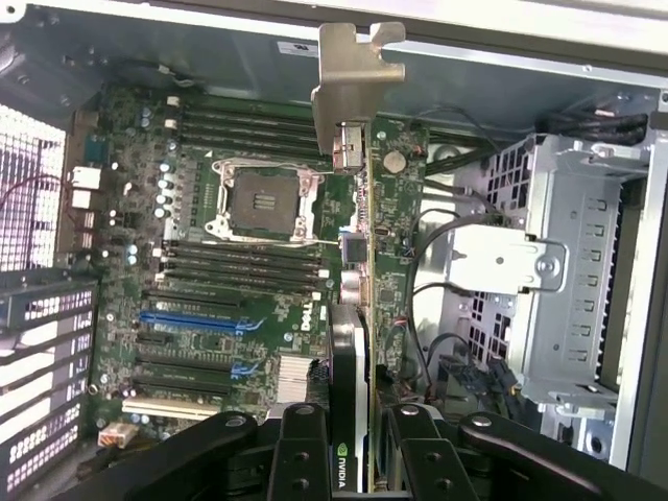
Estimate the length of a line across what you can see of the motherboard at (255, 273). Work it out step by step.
Actual size: about 29.0 cm
Opposite edges: (88, 253), (403, 292)
Size in pixels = sqrt((403 - 88)^2 + (292 - 253)^2) = 317 px
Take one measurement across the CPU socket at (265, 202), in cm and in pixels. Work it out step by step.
Actual size: about 8.5 cm
Opposite edges: (219, 197), (311, 208)
Size in pixels = sqrt((311 - 219)^2 + (208 - 197)^2) = 93 px
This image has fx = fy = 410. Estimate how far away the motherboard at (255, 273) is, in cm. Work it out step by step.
Distance from the camera = focal length * actual size / size in pixels = 410 * 29.0 / 317 = 37.5 cm
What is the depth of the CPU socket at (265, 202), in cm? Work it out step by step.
Distance from the camera = focal length * actual size / size in pixels = 410 * 8.5 / 93 = 37.5 cm
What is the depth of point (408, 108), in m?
0.349
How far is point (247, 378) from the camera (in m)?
0.381
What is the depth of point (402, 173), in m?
0.379
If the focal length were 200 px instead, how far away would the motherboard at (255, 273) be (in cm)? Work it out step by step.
Distance from the camera = focal length * actual size / size in pixels = 200 * 29.0 / 317 = 18.3 cm
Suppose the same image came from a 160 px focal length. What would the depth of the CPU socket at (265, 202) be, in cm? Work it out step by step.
Distance from the camera = focal length * actual size / size in pixels = 160 * 8.5 / 93 = 14.6 cm
